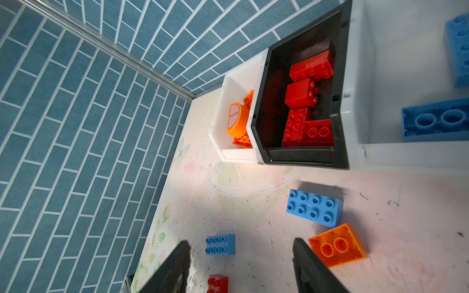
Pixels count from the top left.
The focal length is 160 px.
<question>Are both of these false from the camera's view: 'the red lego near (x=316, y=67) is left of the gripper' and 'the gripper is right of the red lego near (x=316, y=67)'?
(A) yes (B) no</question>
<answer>(A)</answer>
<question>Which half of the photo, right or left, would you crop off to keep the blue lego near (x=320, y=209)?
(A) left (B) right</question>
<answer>(A)</answer>
